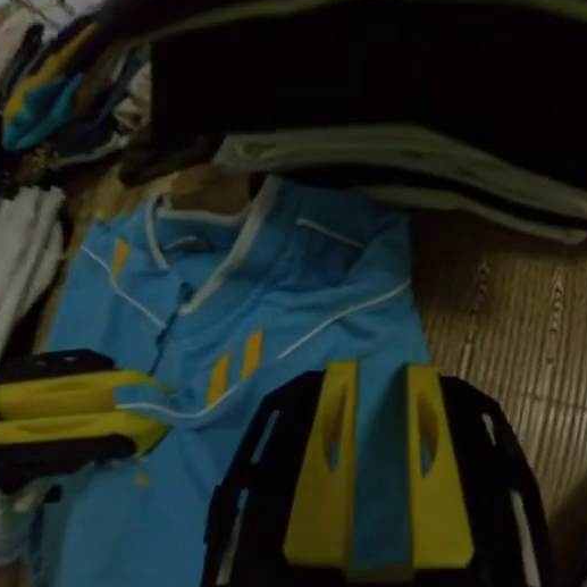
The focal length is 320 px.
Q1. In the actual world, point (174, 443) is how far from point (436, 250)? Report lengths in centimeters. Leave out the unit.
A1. 30.2

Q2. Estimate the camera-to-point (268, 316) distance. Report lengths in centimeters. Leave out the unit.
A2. 28.6

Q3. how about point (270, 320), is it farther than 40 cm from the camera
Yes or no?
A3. No

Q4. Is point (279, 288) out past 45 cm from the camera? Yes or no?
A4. No

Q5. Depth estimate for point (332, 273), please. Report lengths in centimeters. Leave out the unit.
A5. 26.8

